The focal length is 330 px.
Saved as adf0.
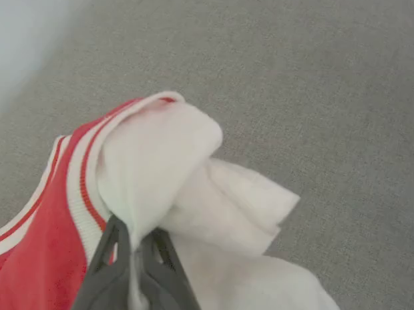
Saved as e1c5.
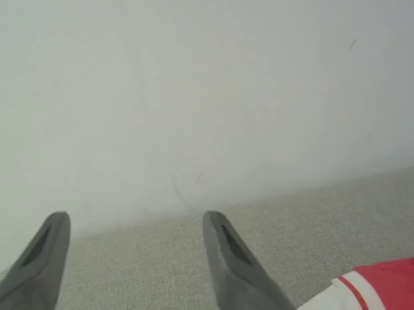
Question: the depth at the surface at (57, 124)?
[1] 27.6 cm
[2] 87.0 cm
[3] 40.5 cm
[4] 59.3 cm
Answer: 3

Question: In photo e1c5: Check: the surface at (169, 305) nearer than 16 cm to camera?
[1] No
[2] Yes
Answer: 1

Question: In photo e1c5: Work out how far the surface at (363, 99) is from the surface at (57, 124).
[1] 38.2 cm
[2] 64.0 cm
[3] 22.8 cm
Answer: 1

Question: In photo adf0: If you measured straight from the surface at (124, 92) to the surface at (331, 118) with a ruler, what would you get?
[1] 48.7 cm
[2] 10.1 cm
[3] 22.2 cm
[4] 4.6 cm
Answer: 3

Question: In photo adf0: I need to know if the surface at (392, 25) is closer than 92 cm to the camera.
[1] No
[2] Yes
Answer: 2

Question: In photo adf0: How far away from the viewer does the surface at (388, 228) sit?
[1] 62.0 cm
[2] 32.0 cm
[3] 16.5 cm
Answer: 2

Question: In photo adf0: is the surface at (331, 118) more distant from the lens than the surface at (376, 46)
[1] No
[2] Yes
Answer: 1

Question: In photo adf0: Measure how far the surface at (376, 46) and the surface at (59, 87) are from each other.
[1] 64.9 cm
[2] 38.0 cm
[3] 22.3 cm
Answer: 2

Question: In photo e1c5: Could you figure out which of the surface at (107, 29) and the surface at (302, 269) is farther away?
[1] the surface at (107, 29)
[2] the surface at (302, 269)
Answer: 1

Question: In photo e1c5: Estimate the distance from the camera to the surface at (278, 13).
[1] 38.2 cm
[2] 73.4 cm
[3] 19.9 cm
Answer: 1

